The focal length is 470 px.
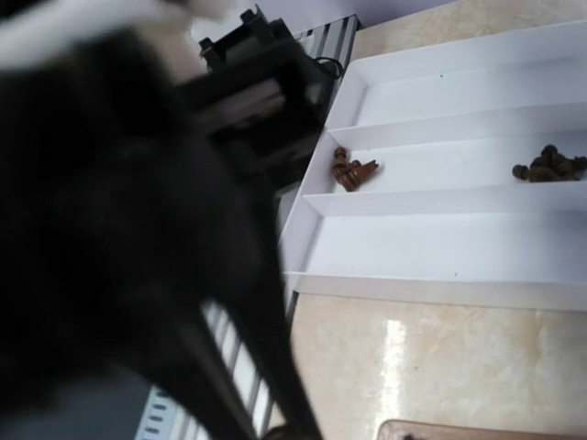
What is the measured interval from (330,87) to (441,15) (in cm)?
16.8

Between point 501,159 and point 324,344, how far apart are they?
0.684 feet

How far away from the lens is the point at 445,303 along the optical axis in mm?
321

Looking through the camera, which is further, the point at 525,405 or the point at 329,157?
the point at 329,157

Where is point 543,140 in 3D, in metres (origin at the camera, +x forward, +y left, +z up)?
(0.354, -0.209, 0.066)

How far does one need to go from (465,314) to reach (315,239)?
0.154 m

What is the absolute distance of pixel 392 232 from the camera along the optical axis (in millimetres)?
381

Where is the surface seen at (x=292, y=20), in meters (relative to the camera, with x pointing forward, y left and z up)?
(0.692, -0.004, 0.309)

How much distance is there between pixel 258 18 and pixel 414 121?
0.559 ft

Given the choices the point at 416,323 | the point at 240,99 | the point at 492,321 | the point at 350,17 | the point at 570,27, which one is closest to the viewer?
the point at 240,99

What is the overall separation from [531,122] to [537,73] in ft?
0.245

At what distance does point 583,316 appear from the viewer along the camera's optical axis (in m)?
0.264

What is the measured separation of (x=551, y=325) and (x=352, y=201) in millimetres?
190

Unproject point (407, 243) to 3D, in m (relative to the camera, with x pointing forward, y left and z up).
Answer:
(0.367, -0.095, -0.018)

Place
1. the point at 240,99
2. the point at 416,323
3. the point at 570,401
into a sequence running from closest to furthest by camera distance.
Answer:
the point at 240,99 → the point at 570,401 → the point at 416,323

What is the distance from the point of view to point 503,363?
0.275 m

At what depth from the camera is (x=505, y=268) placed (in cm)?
31.1

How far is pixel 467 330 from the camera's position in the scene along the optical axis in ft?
0.988

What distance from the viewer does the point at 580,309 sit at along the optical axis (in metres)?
0.267

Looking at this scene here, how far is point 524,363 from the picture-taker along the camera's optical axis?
10.56 inches

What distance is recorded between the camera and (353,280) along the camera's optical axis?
337mm

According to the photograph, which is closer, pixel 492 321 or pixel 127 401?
pixel 492 321
